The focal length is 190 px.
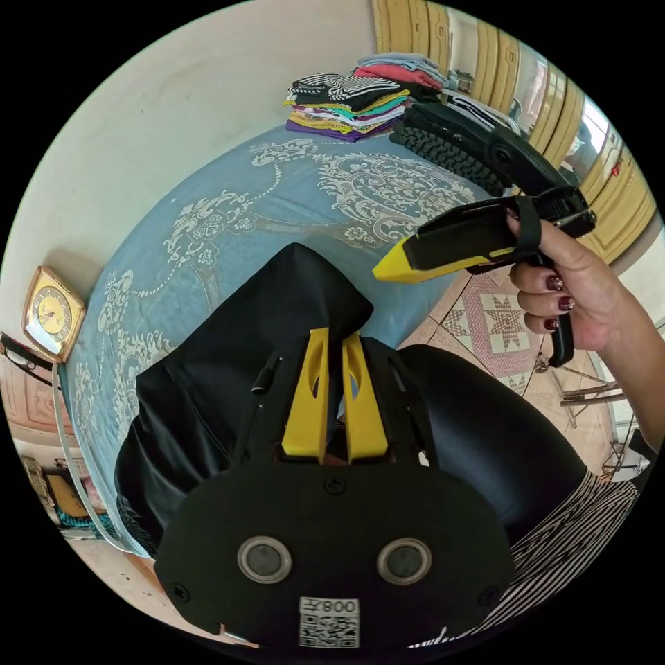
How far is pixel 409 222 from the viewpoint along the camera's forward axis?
0.346 metres

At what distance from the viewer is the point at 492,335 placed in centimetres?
83.2

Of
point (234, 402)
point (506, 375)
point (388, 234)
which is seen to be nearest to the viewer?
point (234, 402)

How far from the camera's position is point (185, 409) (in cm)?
26.2

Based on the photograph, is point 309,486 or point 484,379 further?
point 484,379

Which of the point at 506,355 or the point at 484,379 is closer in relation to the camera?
the point at 484,379

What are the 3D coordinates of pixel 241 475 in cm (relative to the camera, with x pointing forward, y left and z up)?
(4.8, 2.9, -4.2)

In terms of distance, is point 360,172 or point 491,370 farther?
point 491,370

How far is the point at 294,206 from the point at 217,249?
0.204m

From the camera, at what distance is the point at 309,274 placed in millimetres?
297

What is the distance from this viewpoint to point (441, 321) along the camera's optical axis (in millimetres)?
876

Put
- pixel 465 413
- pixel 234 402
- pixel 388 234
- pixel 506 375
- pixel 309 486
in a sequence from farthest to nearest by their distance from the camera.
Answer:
pixel 506 375 → pixel 388 234 → pixel 234 402 → pixel 465 413 → pixel 309 486

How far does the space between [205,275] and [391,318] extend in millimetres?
391

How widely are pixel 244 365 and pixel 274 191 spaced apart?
1.480 ft

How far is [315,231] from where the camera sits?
1.173ft

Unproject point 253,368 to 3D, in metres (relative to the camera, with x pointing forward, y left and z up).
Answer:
(0.273, 0.123, -0.043)

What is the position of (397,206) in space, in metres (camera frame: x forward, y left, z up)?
(0.362, -0.137, 0.294)

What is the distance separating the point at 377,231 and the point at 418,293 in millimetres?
151

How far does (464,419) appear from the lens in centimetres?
18.9

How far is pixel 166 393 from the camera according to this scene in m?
0.264

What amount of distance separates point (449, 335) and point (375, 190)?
2.425ft

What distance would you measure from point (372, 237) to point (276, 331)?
0.248 metres

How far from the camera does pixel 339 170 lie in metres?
0.418
